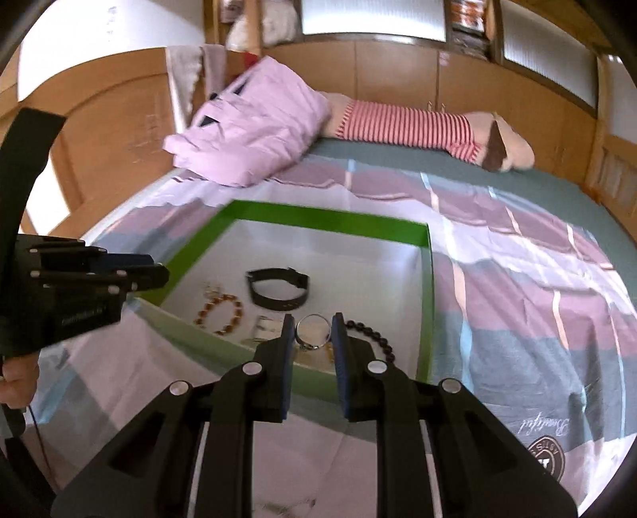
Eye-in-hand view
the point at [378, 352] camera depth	226 millimeters
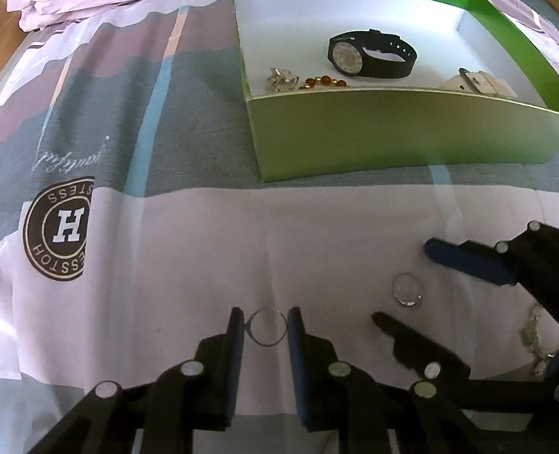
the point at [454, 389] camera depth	78 millimeters
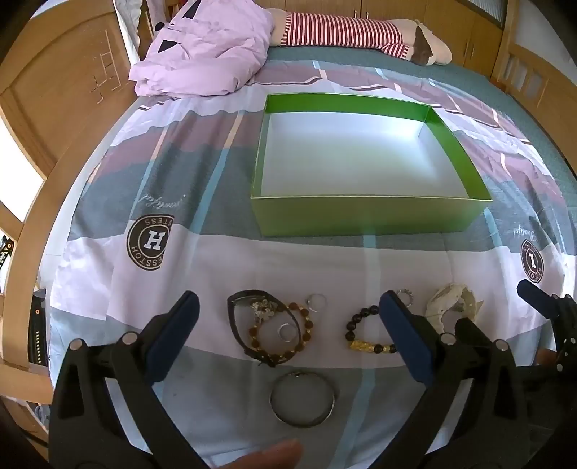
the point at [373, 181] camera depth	282 millimeters
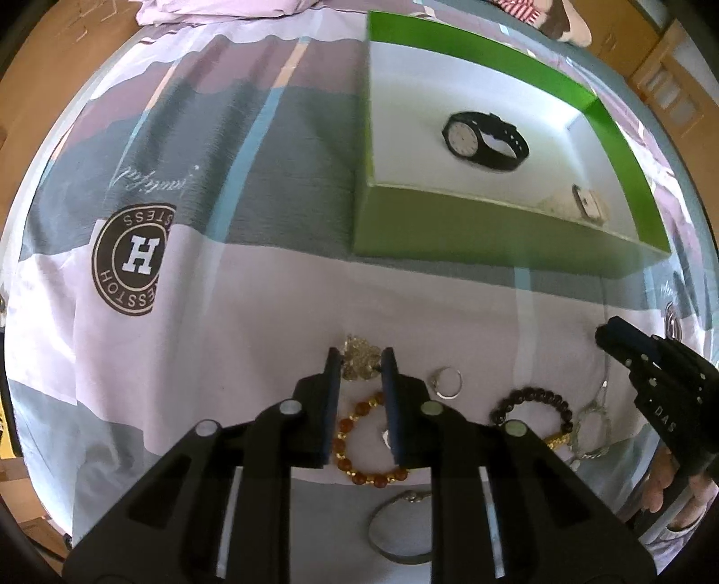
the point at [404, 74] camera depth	208 millimeters
